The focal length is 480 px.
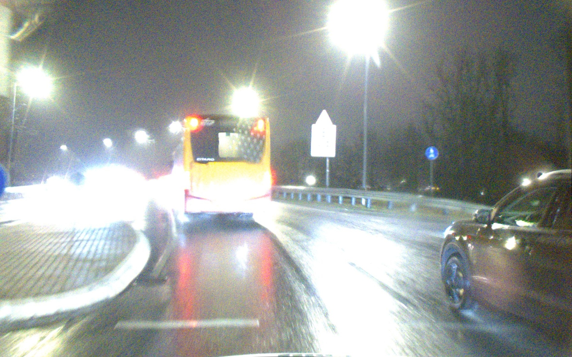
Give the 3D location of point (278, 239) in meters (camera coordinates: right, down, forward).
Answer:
(-0.28, 1.43, 11.30)

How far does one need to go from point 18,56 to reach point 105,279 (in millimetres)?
2883

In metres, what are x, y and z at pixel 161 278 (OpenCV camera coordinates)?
(-1.93, 1.46, 7.20)

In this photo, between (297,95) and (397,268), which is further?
(297,95)

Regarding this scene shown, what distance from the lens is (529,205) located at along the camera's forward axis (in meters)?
4.55

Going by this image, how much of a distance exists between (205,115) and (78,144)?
23.1 ft

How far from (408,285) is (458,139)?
18954 millimetres

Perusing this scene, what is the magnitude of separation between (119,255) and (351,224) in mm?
7658

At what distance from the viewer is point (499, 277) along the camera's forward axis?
4.62 metres

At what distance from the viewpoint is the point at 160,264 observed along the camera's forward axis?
8.09m

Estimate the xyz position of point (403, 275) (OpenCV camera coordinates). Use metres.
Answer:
(1.69, 1.43, 7.21)

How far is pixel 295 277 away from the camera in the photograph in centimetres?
712

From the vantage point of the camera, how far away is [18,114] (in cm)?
599

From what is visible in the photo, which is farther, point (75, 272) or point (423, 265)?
point (423, 265)

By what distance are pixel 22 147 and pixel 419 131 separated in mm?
21159

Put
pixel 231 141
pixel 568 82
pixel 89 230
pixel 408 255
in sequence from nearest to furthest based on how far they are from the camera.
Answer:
pixel 408 255
pixel 89 230
pixel 231 141
pixel 568 82

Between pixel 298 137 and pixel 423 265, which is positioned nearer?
pixel 423 265

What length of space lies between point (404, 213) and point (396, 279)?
9.59m

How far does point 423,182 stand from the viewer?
2448 cm

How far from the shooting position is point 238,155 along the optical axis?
13298 millimetres

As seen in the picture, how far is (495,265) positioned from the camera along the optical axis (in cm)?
479

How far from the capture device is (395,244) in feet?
33.8

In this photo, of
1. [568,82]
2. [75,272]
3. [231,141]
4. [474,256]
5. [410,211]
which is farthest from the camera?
[568,82]
